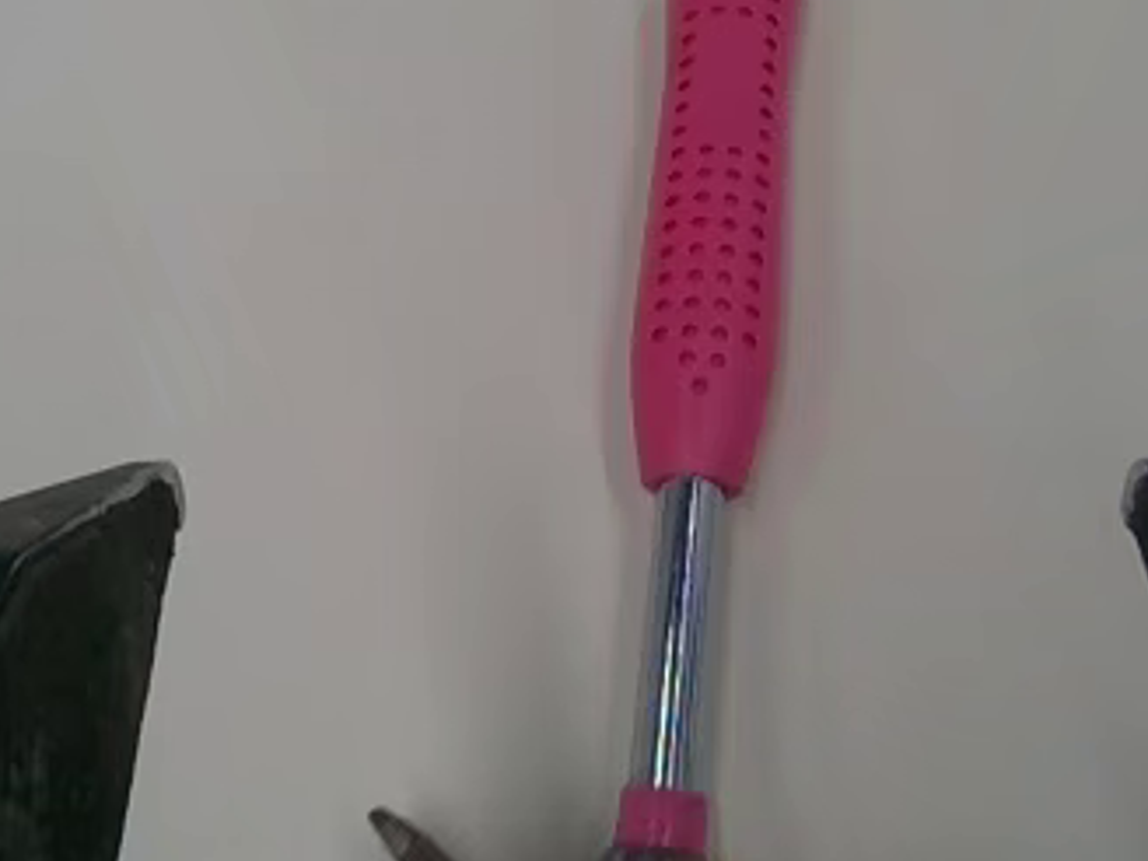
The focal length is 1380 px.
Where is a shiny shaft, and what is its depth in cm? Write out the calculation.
Pixel: (687, 519)
Opposite edges: (665, 785), (690, 478)
Size in pixels = √((690 − 665)² + (785 − 478)²) = 308 px
True size ≈ 4.4 cm
Depth = focal length × true size / size in pixels = 1380 × 4.4 / 308 = 19.7 cm
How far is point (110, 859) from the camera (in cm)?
8.3
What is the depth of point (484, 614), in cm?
20.6
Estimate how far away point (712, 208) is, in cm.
21.7
